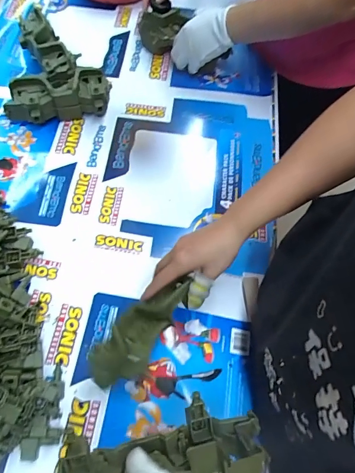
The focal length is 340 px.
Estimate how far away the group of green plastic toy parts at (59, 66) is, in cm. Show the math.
Endpoints: (38, 7), (38, 124)
True size ≈ 22.6 cm
Apparent size = 124 − 7 = 117 px
Depth = focal length × true size ÷ apparent size = 340 × 22.6 ÷ 117 = 65.7 cm
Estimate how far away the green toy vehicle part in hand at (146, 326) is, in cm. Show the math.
Endpoints: (189, 277), (97, 385)
True size ≈ 17.7 cm
Apparent size = √((189 − 97)² + (385 − 277)²) = 142 px
Depth = focal length × true size ÷ apparent size = 340 × 17.7 ÷ 142 = 42.4 cm
